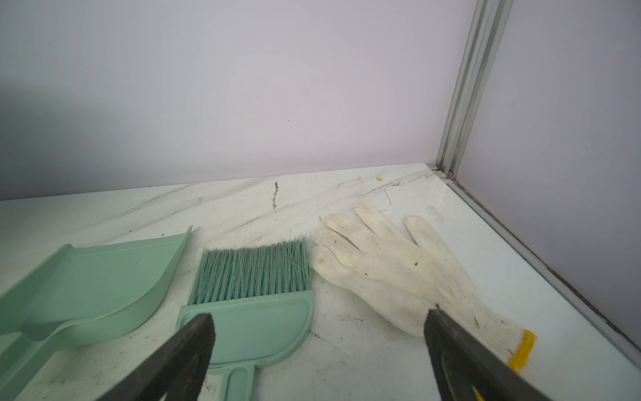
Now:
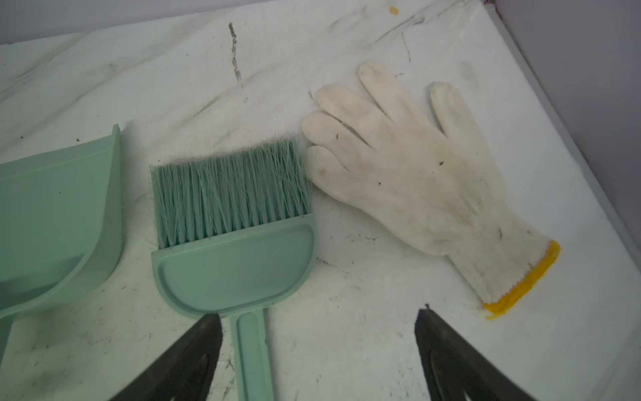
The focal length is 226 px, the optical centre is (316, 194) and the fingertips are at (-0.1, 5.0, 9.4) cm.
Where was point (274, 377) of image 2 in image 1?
out of view
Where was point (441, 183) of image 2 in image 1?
[416, 277]
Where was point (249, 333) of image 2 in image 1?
[237, 389]
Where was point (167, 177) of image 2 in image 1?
[212, 257]
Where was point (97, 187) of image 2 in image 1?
[162, 262]
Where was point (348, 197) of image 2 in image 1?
[340, 280]
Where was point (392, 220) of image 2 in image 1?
[374, 298]
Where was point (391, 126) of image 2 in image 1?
[376, 238]
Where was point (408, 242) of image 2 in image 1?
[390, 320]
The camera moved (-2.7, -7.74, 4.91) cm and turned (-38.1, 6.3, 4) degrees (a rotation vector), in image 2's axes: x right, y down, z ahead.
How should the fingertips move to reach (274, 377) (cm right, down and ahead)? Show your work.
Match in image 1: out of view, so can't triangulate
Depth ≈ 14.9 cm
Right of the camera ≈ -2.8 cm
Down from the camera ≈ 11.4 cm
Offset = (right, down, depth) - fingertips = (-2.8, 11.4, 14.9) - (-0.1, 5.0, 9.4) = (-2.7, 6.4, 5.5) cm
Between the fingers? no
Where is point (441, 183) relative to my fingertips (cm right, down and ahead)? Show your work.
Match in image 1: (416, 277)
Lens distortion: small, but non-square pixels can throw off triangulation
Depth ≈ 17.9 cm
Right of the camera = (x - centre x) · depth / focal length = (441 - 316) · 17.9 / 226 = 9.9 cm
Down from the camera = (y - centre y) · depth / focal length = (183 - 194) · 17.9 / 226 = -0.9 cm
Offset = (right, down, depth) - fingertips = (9.9, -0.9, 17.9) - (-0.1, 5.0, 9.4) = (10.0, -5.9, 8.5) cm
Between the fingers? no
